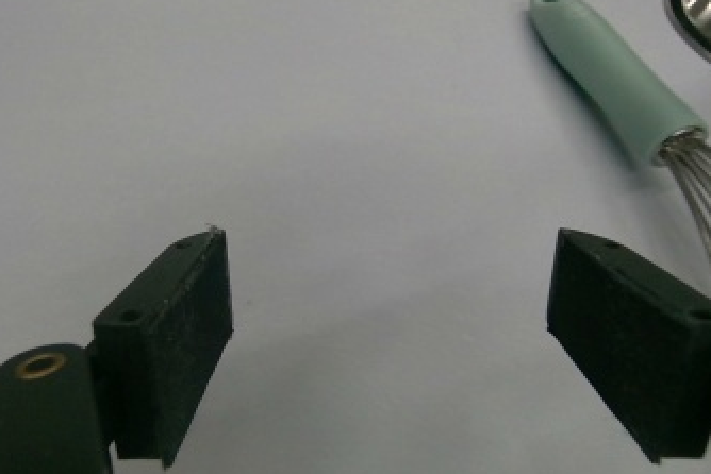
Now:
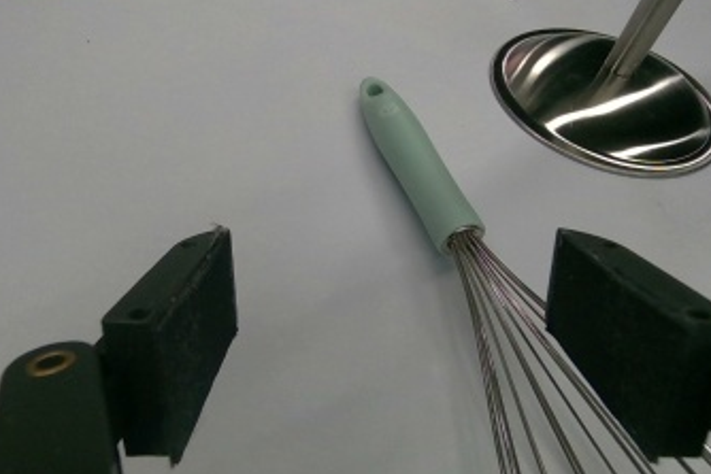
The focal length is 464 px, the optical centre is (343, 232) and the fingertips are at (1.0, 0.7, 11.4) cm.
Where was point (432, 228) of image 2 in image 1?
[633, 137]
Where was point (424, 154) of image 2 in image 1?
[622, 57]
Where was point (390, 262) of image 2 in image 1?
[579, 172]
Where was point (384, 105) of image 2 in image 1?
[564, 11]
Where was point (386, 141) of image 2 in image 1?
[568, 49]
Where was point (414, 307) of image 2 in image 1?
[611, 218]
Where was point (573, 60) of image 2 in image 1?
out of view
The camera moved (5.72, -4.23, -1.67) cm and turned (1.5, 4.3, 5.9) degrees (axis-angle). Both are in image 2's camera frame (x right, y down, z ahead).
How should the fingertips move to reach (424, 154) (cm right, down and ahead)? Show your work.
Same point in image 1: (622, 57)
Lens distortion: small
Without the rotation = (622, 57) rotated by (-1.5, -4.3, -5.9) degrees = (557, 53)
Parallax in x = 557 - 424 = 133 px
Pixels from centre = 557 - 343 = 214 px
Depth = (focal length * move right - pixels from centre * move ahead) / parallax = (464 * 5.72 - 214 * (-1.67)) / 133 = (2654.08 - (-357.38)) / 133 = 3011.46 / 133 = 22.6 cm
Right of the camera = (x - centre x) * depth / focal length = (424 - 343) * 22.6 / 464 = 3.9 cm
Down from the camera = (y - centre y) * depth / focal length = (154 - 232) * 22.6 / 464 = -3.8 cm
From the fingertips = (right, down, depth) - fingertips = (3.9, -3.8, 22.6) - (1.0, 0.7, 11.4) = (2.9, -4.5, 11.2) cm
Between the fingers? no
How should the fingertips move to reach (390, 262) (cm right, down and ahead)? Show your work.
Same point in image 1: (579, 172)
Lens distortion: small
Without the rotation = (579, 172) rotated by (-1.5, -4.3, -5.9) degrees = (530, 165)
Parallax in x = 530 - 390 = 140 px
Pixels from centre = 530 - 343 = 187 px
Depth = (focal length * move right - pixels from centre * move ahead) / parallax = (464 * 5.72 - 187 * (-1.67)) / 140 = (2654.08 - (-312.29)) / 140 = 2966.37 / 140 = 21.2 cm
Right of the camera = (x - centre x) * depth / focal length = (390 - 343) * 21.2 / 464 = 2.1 cm
Down from the camera = (y - centre y) * depth / focal length = (262 - 232) * 21.2 / 464 = 1.4 cm
From the fingertips = (right, down, depth) - fingertips = (2.1, 1.4, 21.2) - (1.0, 0.7, 11.4) = (1.1, 0.7, 9.8) cm
Between the fingers? no
